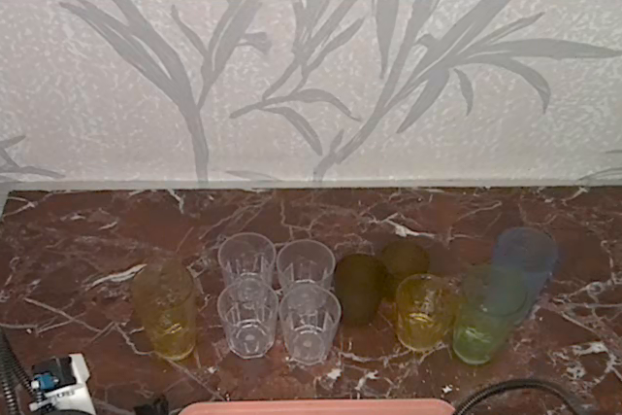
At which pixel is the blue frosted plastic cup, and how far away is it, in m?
(519, 257), 1.004 m
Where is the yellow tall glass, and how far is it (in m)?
(161, 289), 1.086 m
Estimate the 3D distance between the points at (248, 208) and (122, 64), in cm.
30.7
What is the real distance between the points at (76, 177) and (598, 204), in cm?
91.4
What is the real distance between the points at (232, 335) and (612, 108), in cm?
72.3
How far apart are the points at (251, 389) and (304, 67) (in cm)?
49.7
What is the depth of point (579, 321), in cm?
107.3
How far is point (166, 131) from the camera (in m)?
1.198
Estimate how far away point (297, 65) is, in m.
1.108
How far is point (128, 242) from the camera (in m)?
1.161
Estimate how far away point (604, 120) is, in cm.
118.8
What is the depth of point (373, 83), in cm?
113.6
